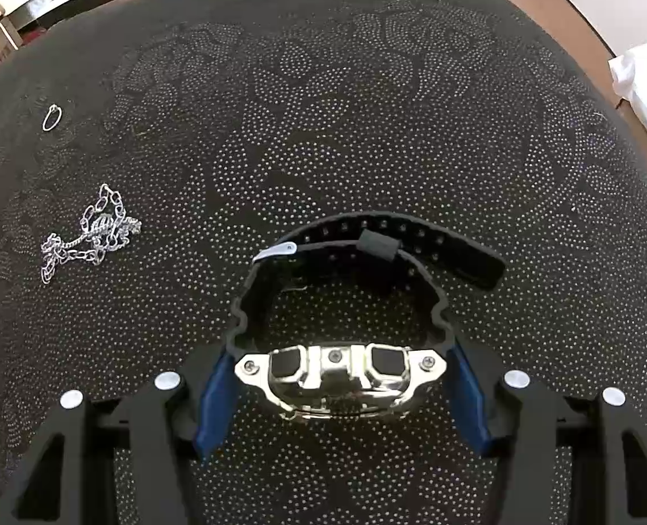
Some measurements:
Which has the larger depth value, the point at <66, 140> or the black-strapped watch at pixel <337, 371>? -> The point at <66, 140>
